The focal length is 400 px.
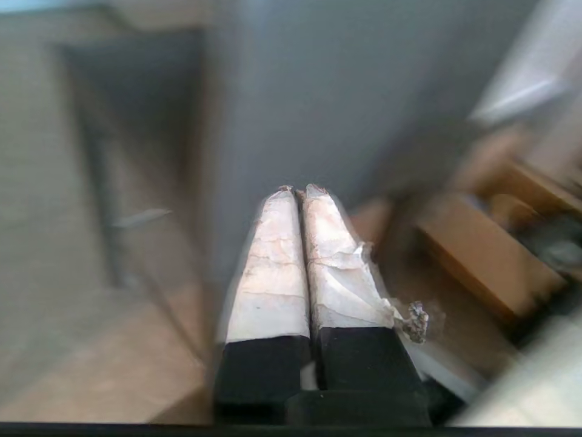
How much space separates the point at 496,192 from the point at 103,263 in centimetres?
107.6

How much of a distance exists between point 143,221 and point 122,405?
1.558ft

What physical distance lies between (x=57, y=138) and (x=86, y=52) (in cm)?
82.6

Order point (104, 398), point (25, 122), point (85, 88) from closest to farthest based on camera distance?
point (85, 88)
point (104, 398)
point (25, 122)

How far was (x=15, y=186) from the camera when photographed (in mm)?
1017

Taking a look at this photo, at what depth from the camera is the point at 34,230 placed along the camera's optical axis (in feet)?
3.070

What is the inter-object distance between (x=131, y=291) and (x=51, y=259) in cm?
21.2

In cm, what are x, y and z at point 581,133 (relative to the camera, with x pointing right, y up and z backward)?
(73.3, 21.5, -104.5)

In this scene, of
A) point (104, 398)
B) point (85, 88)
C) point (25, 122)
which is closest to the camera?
point (85, 88)

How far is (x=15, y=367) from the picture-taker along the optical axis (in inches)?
28.24

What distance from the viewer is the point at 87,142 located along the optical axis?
22.77 inches

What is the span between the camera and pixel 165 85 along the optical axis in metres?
0.476

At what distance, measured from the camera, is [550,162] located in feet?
3.695

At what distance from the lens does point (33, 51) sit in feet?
4.854

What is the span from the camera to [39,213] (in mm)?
974

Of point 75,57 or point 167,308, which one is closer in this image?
point 75,57

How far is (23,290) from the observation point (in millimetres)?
825

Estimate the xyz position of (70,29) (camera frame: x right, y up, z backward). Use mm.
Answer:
(-969, 831, -1658)

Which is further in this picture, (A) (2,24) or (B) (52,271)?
(A) (2,24)

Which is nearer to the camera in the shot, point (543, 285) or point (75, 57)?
point (75, 57)

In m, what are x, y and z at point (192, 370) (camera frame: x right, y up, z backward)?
(-0.205, -0.316, -0.797)

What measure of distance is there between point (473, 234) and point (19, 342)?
3.366 feet

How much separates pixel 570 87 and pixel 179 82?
1.018 metres
